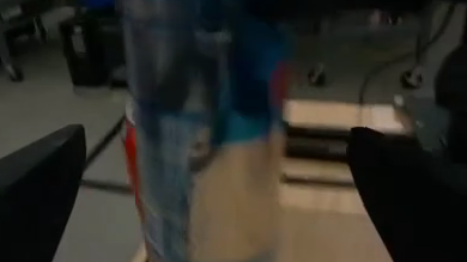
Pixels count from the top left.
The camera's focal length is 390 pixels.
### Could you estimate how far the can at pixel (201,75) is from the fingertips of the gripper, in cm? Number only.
2.2

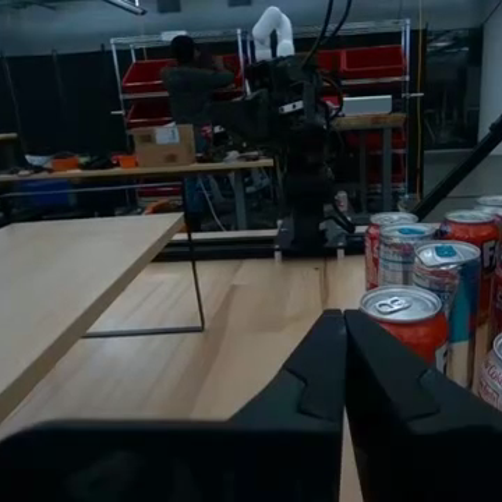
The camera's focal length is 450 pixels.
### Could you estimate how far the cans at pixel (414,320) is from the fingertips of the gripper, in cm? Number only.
16.2

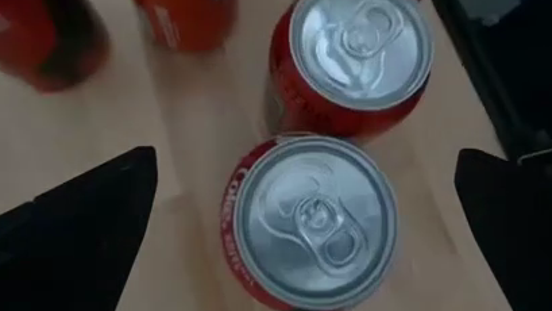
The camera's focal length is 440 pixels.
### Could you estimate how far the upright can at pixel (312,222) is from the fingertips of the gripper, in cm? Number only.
4.0

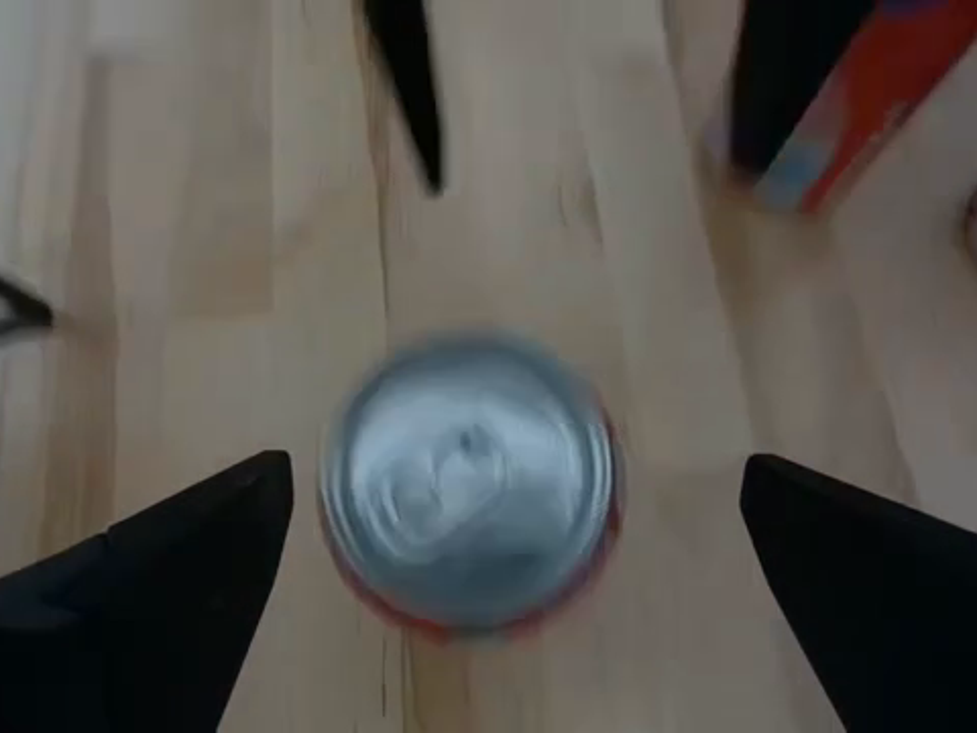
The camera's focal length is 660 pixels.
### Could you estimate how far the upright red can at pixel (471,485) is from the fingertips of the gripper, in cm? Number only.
1.4

